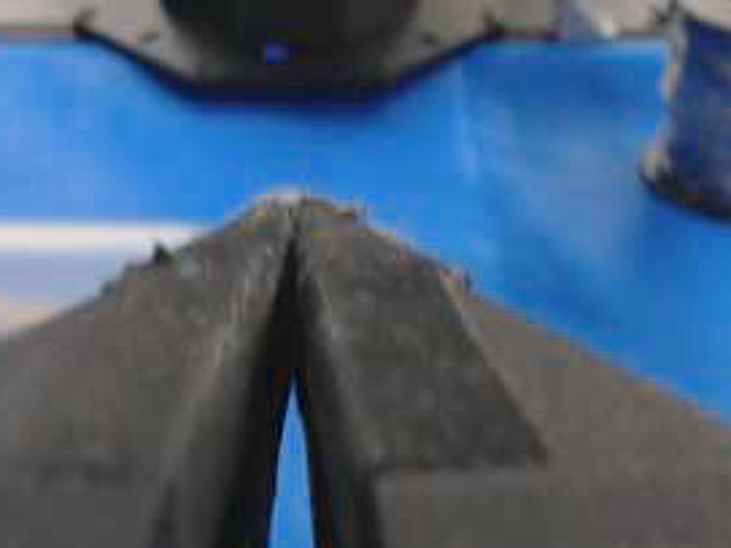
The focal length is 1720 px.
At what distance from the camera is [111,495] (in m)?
0.092

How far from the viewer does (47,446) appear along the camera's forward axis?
0.098 metres

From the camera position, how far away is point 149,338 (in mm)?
118

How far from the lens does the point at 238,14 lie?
2.313 feet

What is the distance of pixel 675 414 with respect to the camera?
104mm

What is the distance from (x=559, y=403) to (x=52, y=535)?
3.3 centimetres

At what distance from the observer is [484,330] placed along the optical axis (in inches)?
4.76

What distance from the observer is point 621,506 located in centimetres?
9.2

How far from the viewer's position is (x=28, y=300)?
1.729 feet

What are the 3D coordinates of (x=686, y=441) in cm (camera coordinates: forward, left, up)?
(9.9, -1.8, -0.9)

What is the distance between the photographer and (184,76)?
69.9 centimetres

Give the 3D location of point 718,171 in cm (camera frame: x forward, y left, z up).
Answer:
(63.0, -12.8, 3.7)

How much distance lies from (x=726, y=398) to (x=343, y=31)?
0.245 m

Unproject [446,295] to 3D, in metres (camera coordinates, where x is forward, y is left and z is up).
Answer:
(0.131, -0.006, -0.002)
